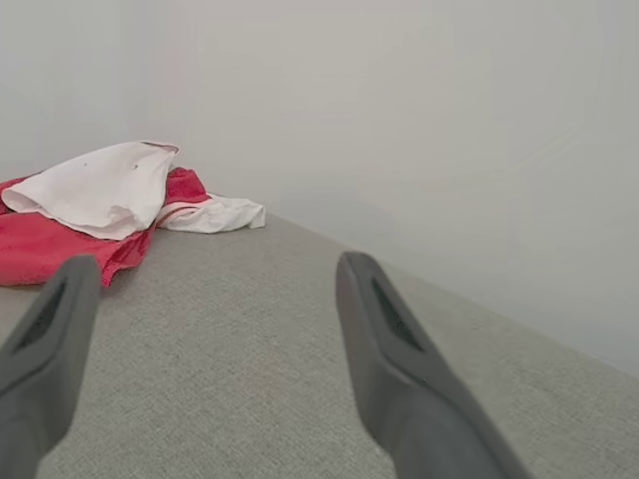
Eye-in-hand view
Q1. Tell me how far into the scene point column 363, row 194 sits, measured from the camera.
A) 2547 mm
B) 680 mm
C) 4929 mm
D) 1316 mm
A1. B

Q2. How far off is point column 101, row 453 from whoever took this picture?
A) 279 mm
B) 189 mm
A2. A

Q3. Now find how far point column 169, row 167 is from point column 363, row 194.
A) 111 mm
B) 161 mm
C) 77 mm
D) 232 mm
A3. D

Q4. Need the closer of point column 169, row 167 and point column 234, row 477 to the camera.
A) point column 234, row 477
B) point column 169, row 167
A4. A

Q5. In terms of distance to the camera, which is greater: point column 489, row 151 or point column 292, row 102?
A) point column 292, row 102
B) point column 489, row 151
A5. A

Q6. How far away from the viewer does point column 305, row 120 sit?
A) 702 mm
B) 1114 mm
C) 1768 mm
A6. A

